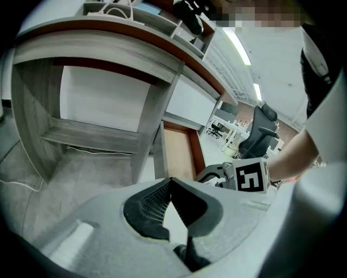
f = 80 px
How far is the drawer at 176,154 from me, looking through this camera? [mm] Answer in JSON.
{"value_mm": 324}
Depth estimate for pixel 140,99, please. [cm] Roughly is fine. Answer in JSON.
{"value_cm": 46}
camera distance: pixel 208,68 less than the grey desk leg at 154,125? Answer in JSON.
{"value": true}
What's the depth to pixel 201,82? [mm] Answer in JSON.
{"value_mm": 233}
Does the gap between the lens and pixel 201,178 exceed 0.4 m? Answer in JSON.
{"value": false}
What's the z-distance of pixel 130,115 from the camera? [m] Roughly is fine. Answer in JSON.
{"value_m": 0.49}
